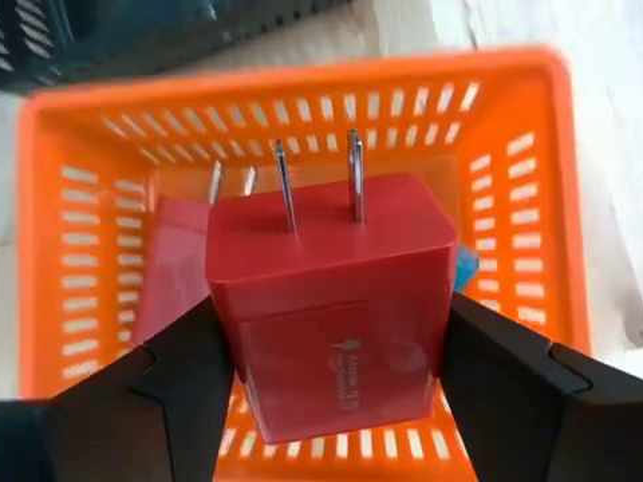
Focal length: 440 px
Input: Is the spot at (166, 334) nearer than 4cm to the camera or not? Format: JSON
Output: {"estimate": false}
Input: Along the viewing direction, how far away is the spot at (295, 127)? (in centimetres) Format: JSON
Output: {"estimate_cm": 14.2}
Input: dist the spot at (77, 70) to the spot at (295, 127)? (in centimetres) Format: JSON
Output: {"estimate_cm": 7.2}
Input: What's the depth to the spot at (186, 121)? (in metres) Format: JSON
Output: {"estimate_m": 0.135}
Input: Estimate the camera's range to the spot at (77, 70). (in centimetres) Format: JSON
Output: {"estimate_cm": 13.6}
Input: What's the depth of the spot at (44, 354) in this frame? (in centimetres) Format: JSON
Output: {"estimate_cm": 12.1}
